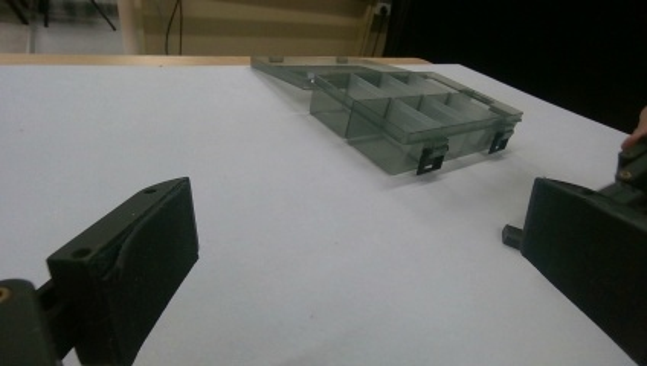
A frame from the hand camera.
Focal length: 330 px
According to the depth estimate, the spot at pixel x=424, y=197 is 26 centimeters from the camera.
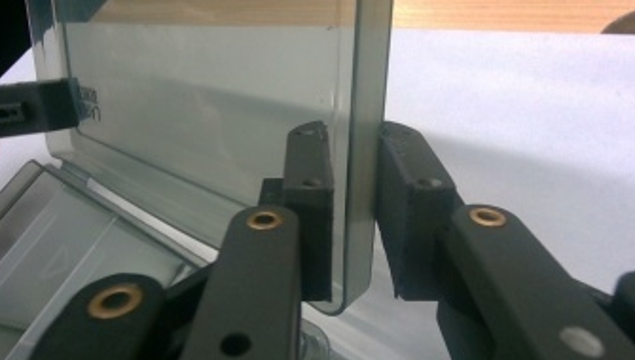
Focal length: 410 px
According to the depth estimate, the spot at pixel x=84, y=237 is 20 centimeters from the camera.
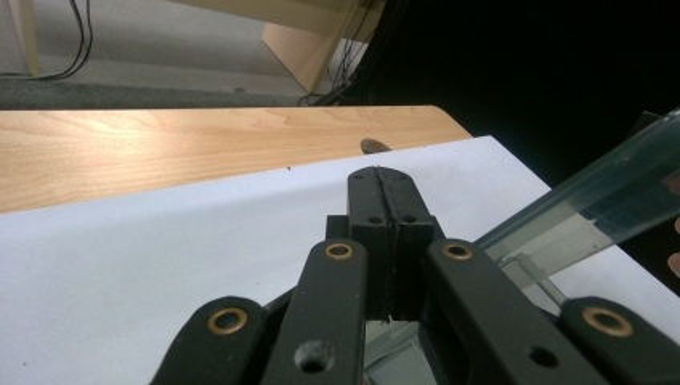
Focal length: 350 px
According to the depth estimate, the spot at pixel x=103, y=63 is 135 centimeters from the camera.
